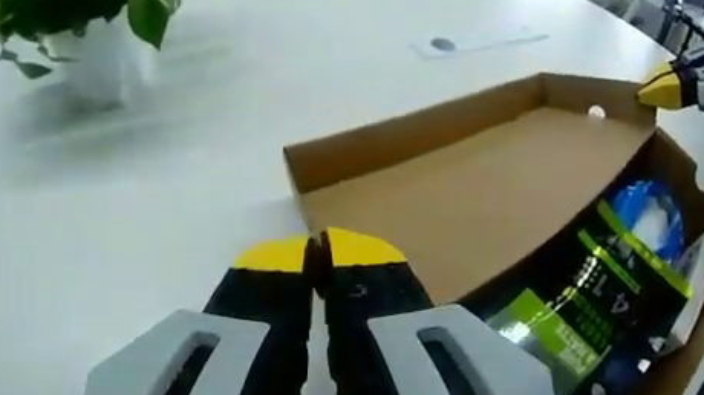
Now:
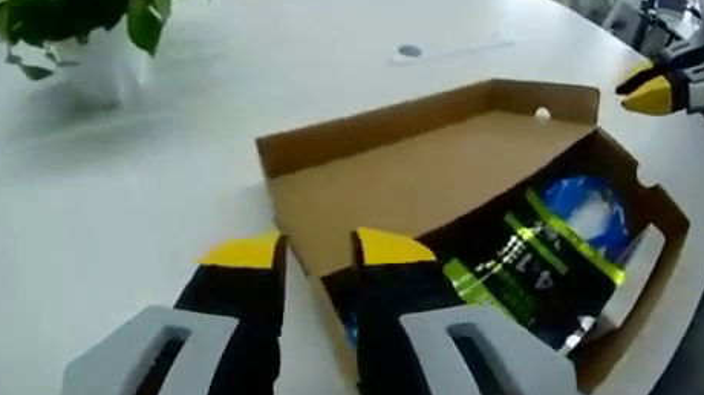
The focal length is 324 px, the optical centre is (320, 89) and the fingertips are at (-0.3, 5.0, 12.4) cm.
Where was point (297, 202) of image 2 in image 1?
[335, 217]
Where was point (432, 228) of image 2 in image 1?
[519, 258]
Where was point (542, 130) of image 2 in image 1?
[598, 130]
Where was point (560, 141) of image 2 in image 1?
[625, 144]
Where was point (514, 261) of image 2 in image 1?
[591, 284]
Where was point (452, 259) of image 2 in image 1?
[524, 289]
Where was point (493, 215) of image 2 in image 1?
[569, 234]
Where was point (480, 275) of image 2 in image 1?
[556, 304]
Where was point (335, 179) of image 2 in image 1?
[381, 194]
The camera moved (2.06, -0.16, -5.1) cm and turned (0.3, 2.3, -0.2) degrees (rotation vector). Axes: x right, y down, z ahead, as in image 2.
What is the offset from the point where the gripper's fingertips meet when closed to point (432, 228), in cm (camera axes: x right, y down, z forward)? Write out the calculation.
Same point in image 1: (519, 258)
Lens distortion: too large to triangulate
Depth by eye ≈ 16.8 cm
Right of the camera ≈ 6.5 cm
Down from the camera ≈ 8.1 cm
From the fingertips = (right, down, depth) − fingertips = (6.5, 8.1, 16.8) − (-0.3, 5.0, 12.4) = (6.8, 3.1, 4.4) cm
Is that point where the fingertips would close? no
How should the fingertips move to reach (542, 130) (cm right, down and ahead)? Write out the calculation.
Same point in image 1: (598, 130)
Lens distortion: too large to triangulate
Depth by eye ≈ 26.2 cm
Right of the camera ≈ 21.9 cm
Down from the camera ≈ 4.1 cm
From the fingertips = (right, down, depth) − fingertips = (21.9, 4.1, 26.2) − (-0.3, 5.0, 12.4) = (22.2, -0.9, 13.8) cm
Is that point where the fingertips would close? no
